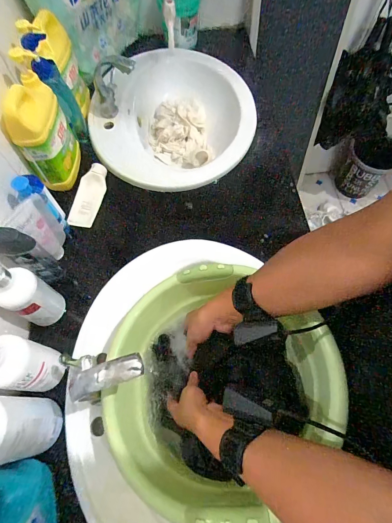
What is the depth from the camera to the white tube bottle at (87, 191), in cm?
69.2
